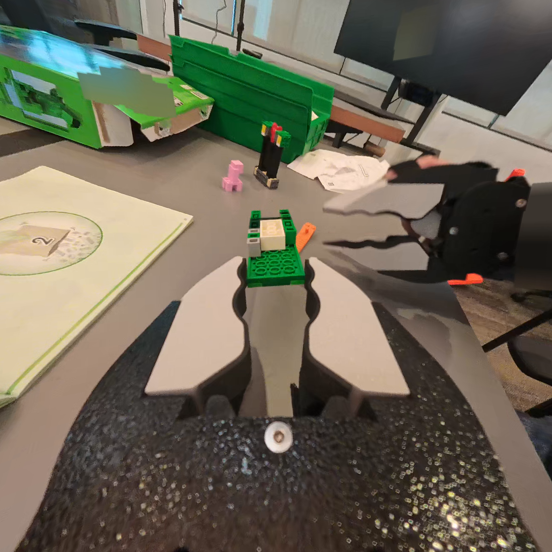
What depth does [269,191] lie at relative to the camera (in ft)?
1.216

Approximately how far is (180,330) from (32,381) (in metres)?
0.120

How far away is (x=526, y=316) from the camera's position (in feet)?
5.163

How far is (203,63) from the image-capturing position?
0.414 meters

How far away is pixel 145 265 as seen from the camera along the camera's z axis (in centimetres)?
20.3

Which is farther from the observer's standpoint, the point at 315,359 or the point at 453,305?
the point at 453,305

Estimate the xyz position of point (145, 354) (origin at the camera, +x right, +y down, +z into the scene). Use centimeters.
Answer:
(-4.0, 2.4, 7.2)

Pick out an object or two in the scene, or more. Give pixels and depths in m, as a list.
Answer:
- cream brick (271, 234): 0.151 m
- green plate build (273, 257): 0.147 m
- grey table (185, 191): 0.307 m
- green box (59, 98): 0.285 m
- instruction booklet (74, 268): 0.184 m
- orange brick separator (306, 234): 0.295 m

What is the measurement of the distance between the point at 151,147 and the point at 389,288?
41.4 cm

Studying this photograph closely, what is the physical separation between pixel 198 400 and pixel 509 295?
95.49 inches

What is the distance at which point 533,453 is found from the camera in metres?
0.175

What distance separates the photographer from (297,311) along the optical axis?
0.701 feet

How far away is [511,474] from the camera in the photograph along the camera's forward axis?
0.160 meters

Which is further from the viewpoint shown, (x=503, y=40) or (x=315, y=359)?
(x=503, y=40)

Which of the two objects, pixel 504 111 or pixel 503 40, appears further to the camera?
pixel 504 111

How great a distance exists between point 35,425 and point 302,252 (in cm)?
24.7

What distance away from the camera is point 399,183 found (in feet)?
0.607

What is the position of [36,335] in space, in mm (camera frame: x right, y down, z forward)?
(-149, 37, 144)
